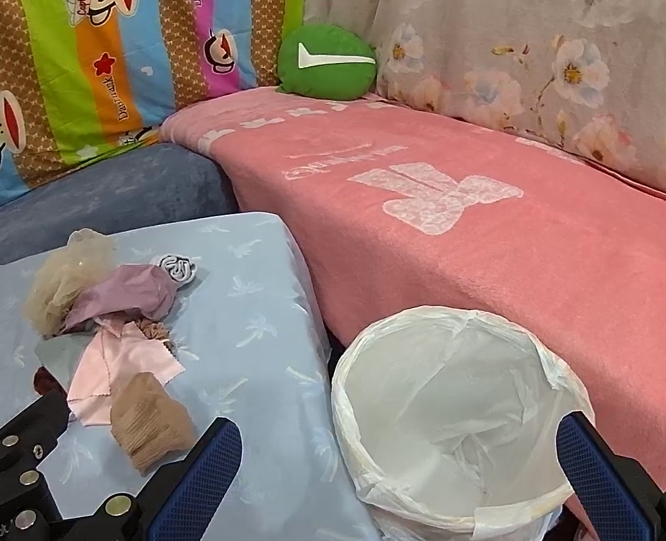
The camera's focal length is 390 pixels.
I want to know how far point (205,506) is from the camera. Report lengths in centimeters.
8.2 centimeters
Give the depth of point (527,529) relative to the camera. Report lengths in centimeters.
23.2 centimeters
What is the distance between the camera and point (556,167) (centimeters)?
75.4 centimeters
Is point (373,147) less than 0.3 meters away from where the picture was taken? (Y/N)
N
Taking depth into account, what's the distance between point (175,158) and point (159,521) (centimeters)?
103.1 centimeters
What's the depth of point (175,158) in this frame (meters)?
0.953 meters
